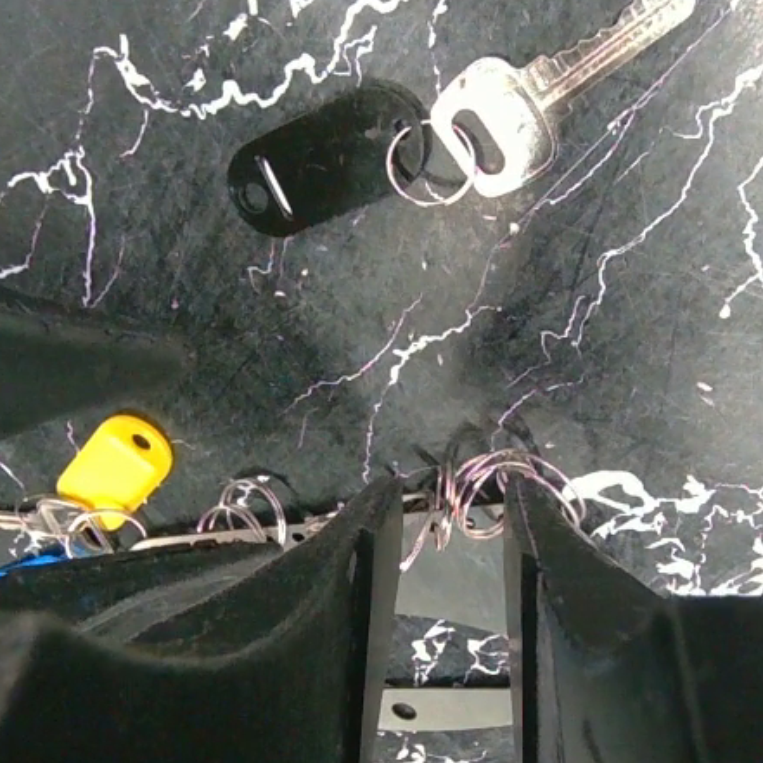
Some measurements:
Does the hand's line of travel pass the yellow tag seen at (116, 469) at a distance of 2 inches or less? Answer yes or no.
No.
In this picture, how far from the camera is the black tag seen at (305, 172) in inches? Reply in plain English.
In this image, the depth of the black tag seen at (305, 172) is roughly 6.3 inches.
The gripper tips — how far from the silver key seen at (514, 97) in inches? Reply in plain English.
Distance from the claw tips to the silver key seen at (514, 97) is estimated at 3.1 inches.
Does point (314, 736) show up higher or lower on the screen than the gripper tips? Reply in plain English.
In the picture, point (314, 736) appears lower than the gripper tips.
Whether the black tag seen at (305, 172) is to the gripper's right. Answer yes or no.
No.
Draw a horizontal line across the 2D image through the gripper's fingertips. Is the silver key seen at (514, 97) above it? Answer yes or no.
Yes.
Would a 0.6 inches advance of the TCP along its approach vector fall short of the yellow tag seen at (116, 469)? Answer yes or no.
Yes.
